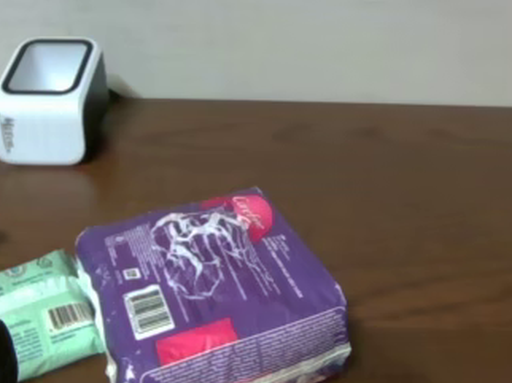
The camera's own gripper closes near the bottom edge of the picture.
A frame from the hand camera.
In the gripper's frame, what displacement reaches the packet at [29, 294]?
left: 13.6 cm, down: 10.9 cm, forward: 16.4 cm

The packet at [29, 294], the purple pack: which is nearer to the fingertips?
purple pack

